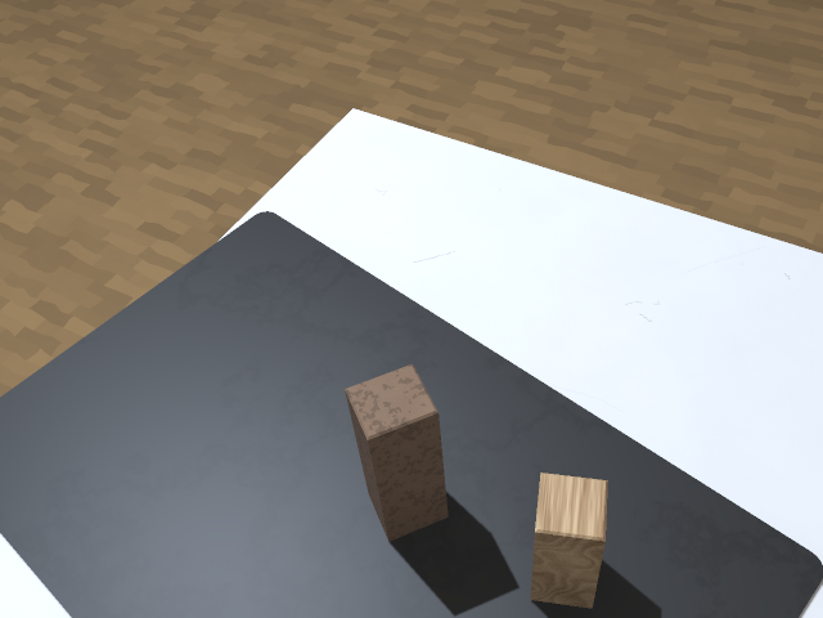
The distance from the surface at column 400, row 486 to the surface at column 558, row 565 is 0.06 meters.
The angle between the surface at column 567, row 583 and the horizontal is 90 degrees.
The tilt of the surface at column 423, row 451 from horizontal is 90 degrees.
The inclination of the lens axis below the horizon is 48 degrees.
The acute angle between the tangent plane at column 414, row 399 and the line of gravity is 90 degrees.
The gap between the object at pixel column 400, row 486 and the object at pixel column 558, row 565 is 0.04 meters.
